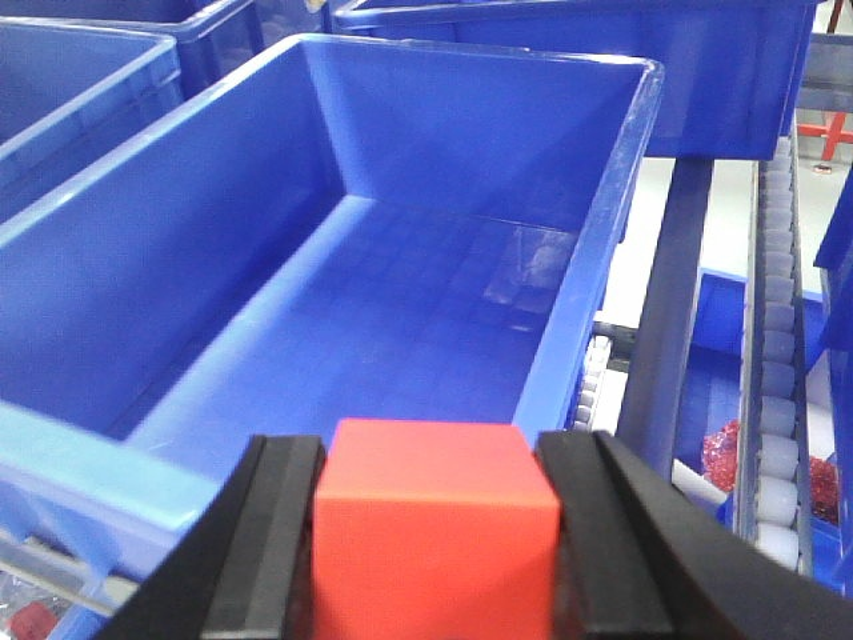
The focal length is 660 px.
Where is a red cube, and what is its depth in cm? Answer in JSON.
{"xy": [433, 540], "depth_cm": 9.1}
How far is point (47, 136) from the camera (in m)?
0.53
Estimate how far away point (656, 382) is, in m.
0.48
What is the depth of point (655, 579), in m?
0.08
